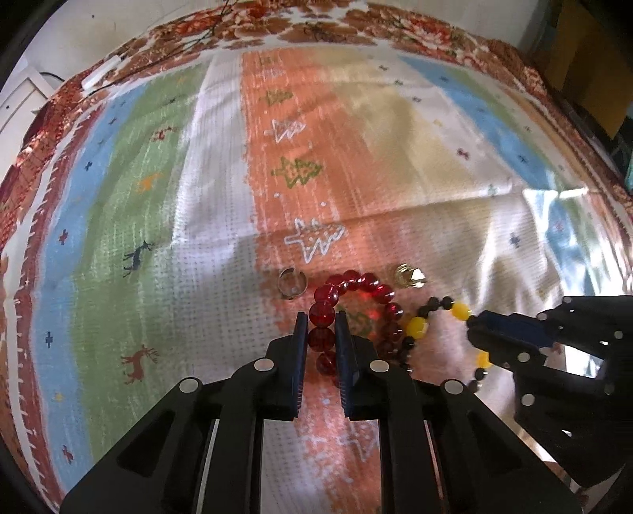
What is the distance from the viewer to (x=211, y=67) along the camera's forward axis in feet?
0.92

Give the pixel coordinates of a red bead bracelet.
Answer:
(358,281)

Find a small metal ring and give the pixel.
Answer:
(292, 282)

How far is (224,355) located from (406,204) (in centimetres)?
17.4

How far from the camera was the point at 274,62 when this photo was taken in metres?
0.29

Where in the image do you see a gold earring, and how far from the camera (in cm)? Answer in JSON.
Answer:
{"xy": [410, 275], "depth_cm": 16.4}

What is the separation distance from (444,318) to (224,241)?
0.540 ft

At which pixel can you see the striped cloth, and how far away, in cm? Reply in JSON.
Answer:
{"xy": [222, 222], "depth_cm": 16.9}

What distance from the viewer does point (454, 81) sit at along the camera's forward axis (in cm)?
33.7

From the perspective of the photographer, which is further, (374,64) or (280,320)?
(374,64)

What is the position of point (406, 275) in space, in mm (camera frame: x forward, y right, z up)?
(164, 60, -10)

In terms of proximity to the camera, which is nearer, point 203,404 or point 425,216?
point 203,404

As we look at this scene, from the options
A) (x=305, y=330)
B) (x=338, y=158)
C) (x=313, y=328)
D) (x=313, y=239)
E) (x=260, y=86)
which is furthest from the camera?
(x=260, y=86)

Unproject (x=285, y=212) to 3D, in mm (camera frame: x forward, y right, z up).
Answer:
(177, -27, 37)

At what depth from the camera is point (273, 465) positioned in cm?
10.4

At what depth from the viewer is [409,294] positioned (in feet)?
0.52

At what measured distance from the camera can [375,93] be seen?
0.26 meters

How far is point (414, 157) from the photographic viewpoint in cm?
21.0

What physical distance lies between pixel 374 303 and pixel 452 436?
0.361 ft

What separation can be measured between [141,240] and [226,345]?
0.11 meters

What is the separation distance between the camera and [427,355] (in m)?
0.14
